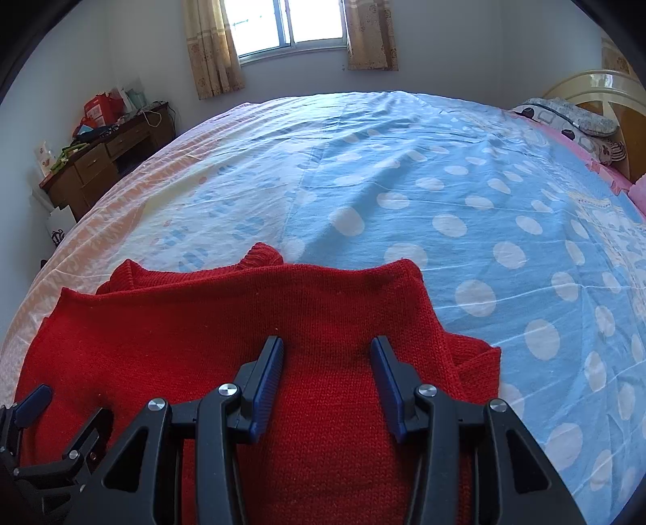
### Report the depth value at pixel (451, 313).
About 136 millimeters

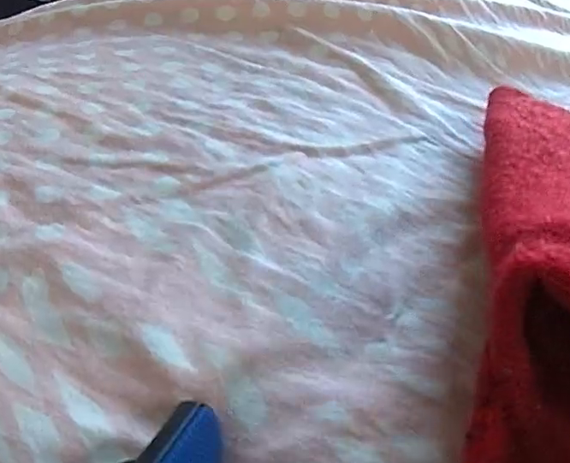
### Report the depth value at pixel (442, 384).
About 126 millimeters

